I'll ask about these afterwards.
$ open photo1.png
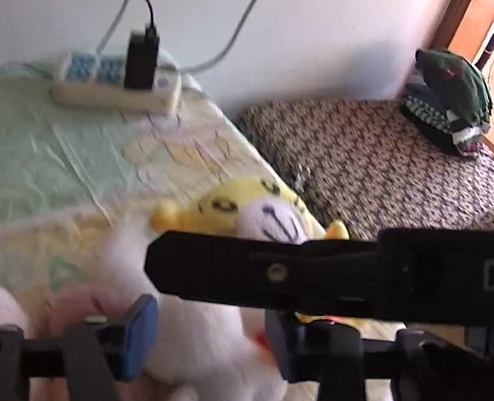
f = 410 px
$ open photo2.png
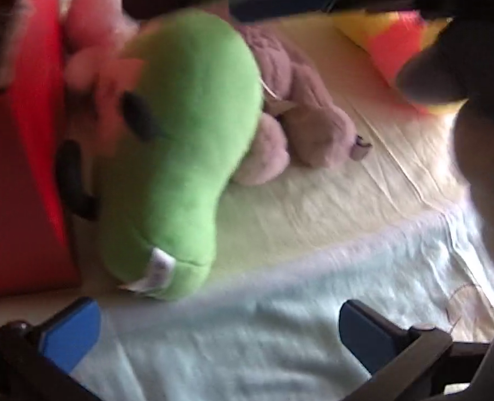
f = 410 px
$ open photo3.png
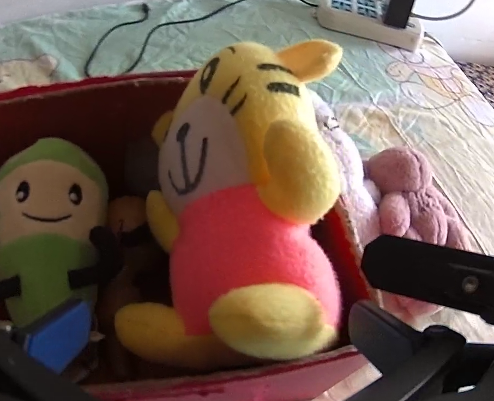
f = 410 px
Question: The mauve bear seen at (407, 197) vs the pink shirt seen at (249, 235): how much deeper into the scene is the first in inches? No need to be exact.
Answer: 6 inches

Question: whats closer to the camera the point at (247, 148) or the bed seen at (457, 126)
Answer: The point at (247, 148)

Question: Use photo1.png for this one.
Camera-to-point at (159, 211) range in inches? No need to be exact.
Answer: 12 inches

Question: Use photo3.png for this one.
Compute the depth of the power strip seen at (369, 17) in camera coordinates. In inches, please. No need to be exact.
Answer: 22 inches

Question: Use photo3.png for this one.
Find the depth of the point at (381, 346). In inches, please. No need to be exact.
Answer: 4 inches

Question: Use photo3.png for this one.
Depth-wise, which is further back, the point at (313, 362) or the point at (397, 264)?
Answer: The point at (313, 362)

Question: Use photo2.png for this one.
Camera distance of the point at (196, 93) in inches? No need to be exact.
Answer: 6 inches

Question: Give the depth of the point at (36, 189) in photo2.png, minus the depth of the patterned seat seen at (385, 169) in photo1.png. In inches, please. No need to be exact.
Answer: -27 inches

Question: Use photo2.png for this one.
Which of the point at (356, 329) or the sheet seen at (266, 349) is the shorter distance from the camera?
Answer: The point at (356, 329)

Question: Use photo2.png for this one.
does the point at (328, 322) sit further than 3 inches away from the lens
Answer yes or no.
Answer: Yes

